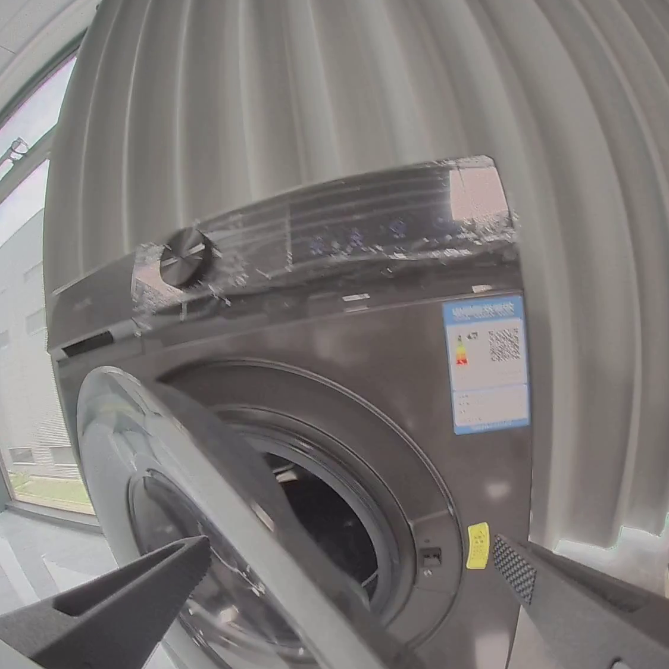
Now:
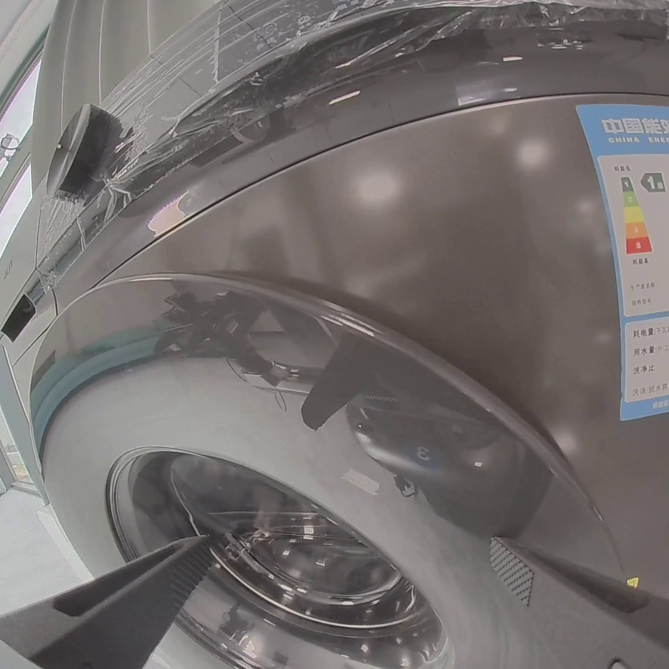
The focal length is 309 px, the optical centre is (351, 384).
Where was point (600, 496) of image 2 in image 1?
[452, 471]
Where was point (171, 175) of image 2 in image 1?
[256, 299]
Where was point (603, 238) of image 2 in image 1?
[446, 359]
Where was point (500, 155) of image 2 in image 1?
[406, 325]
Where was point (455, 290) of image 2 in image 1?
[384, 377]
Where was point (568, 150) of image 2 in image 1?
[437, 323]
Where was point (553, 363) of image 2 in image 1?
[423, 408]
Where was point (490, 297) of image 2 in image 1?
[397, 381]
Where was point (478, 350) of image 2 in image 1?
[392, 401]
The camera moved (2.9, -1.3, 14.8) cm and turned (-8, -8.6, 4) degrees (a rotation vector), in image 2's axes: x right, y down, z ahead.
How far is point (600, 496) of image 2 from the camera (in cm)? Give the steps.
Match in image 1: (452, 471)
Lens distortion: too large to triangulate
Depth ≈ 10.1 cm
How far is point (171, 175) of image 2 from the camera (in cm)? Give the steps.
Match in image 1: (256, 299)
Lens distortion: too large to triangulate
Depth ≈ 10.6 cm
